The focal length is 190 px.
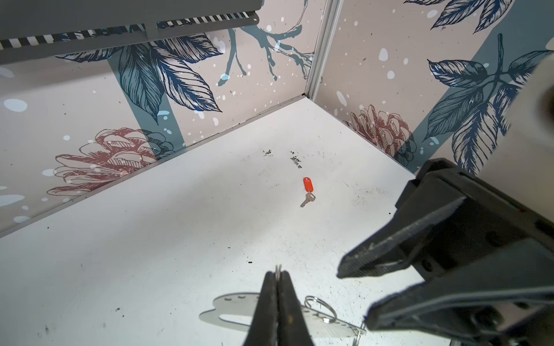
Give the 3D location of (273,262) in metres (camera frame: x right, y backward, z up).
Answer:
(-0.004, -0.422, -0.189)

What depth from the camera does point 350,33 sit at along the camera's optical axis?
65.3 centimetres

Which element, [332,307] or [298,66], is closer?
[332,307]

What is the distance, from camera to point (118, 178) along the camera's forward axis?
1.711 feet

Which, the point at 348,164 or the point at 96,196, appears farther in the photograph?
the point at 348,164

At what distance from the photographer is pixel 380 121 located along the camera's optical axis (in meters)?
0.71

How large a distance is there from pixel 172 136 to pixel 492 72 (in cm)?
82.1

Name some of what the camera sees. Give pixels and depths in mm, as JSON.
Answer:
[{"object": "red tag", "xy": [308, 185], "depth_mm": 557}]

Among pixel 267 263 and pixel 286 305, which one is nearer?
pixel 286 305

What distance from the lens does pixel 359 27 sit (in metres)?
0.62

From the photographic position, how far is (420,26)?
512mm

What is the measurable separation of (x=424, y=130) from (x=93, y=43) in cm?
79.0

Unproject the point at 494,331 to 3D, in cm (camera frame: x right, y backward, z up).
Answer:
(11.0, -9.8, -7.6)

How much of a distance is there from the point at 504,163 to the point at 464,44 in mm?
306

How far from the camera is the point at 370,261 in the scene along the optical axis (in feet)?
0.35

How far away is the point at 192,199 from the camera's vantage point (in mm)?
485

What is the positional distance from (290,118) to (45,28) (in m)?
0.61

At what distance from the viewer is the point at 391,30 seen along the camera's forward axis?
22.14 inches
